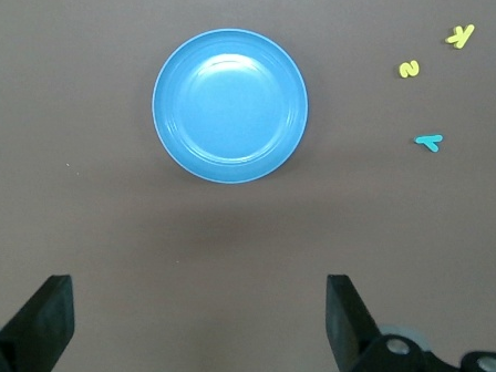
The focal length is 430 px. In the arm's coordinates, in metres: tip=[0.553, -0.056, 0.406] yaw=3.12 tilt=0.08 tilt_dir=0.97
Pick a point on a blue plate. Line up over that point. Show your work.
Blue plate: pixel (230, 103)
Spot straight below the gripper: (233, 123)
Offset right in the picture ≈ -0.003 m
Offset up in the picture ≈ 0.025 m
Picture right, in the arm's axes = (cos(yaw), sin(yaw)) = (cos(3.12), sin(3.12)) = (-1.000, 0.022)
Picture up, in the arm's axes = (-sin(yaw), cos(yaw)) = (-0.022, -1.000)
Move = offset right · picture right + offset up · picture up = -0.003 · (-1.000, 0.022) + 0.025 · (-0.022, -1.000) = (0.002, -0.025) m
Goal = tip + move = (0.553, -0.056) + (0.002, -0.025) = (0.555, -0.081) m
Distance to move = √(0.002² + (-0.025)²) = 0.025 m
Lined up already (within 0.02 m)? 0.025 ≥ 0.02, so no
